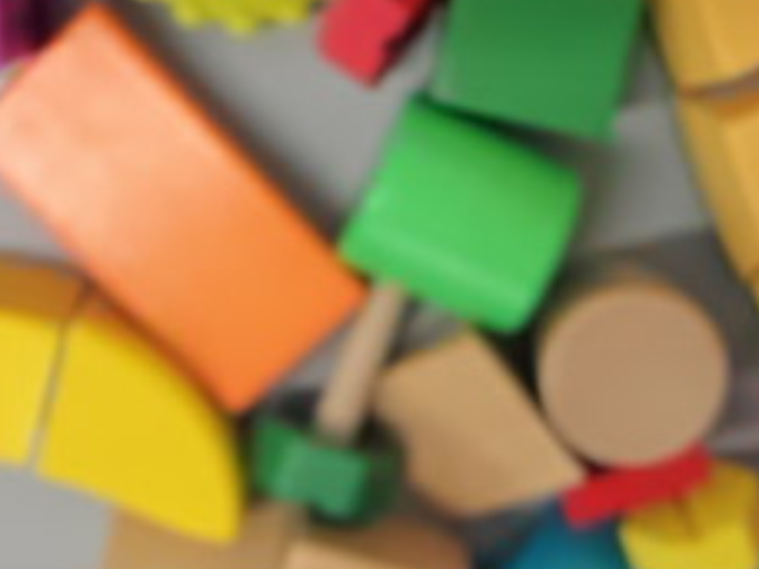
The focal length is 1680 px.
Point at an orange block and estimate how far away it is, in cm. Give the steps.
Pixel: (101, 144)
Edges: (26, 64), (305, 351)
Size in the image = sqrt((305 - 26)^2 + (351 - 64)^2) = 400 px
Actual size ≈ 9.1 cm
Depth = focal length * actual size / size in the image = 1680 * 9.1 / 400 = 38.2 cm
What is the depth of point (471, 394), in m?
0.395
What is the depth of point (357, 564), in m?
0.397
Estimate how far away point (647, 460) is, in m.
0.385
